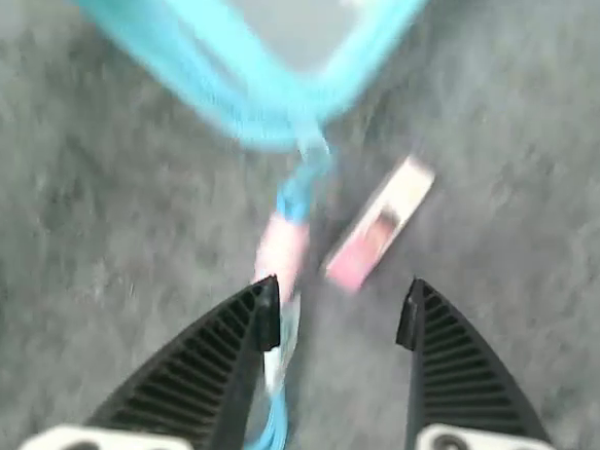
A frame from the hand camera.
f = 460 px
Q: The small pink-and-white block @ 378,225 and pixel 488,423: which is further from the camera? Answer in a sentence.
A: Of the pair the small pink-and-white block @ 378,225 and pixel 488,423, the one farther out is the small pink-and-white block @ 378,225.
Q: Tell me how far it is between pixel 488,423 and the small pink-and-white block @ 378,225. Answer in a sentence.
A: Measured in 3D, the distance from pixel 488,423 to the small pink-and-white block @ 378,225 is 5 inches.
Q: Can you tell how far pixel 561,227 is from the camera? Answer in a sentence.
A: Along the camera's viewing axis, pixel 561,227 is 8 inches out.
Q: What's the distance from my viewpoint to pixel 49,409? Answer in a sentence.
A: Pixel 49,409 sits 8 inches from the camera.
Q: What distance separates pixel 313,379 from the camera? Answer in a sentence.
A: The camera is separated from pixel 313,379 by 8 inches.
Q: In this picture, how far from the camera is pixel 574,361? Answer in a sentence.
A: The camera sees pixel 574,361 at a depth of 9 inches.
Q: Along the viewing direction, how far away is pixel 154,299? Answer in a sentence.
A: In this image, the depth of pixel 154,299 is roughly 8 inches.
Q: What's the distance from my viewpoint to pixel 592,153? Answer in a sentence.
A: As far as I can tell, pixel 592,153 is 8 inches from the camera.
